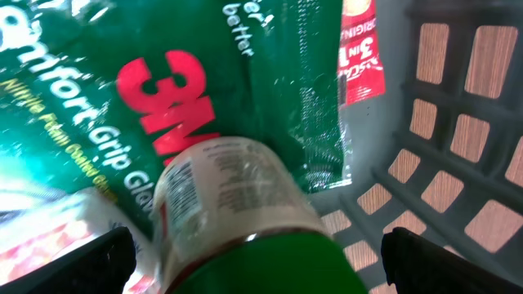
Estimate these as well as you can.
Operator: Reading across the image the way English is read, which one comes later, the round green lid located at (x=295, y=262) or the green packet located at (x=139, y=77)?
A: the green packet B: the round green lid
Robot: B
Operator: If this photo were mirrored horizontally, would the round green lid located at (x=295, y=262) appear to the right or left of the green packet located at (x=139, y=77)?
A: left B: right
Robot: A
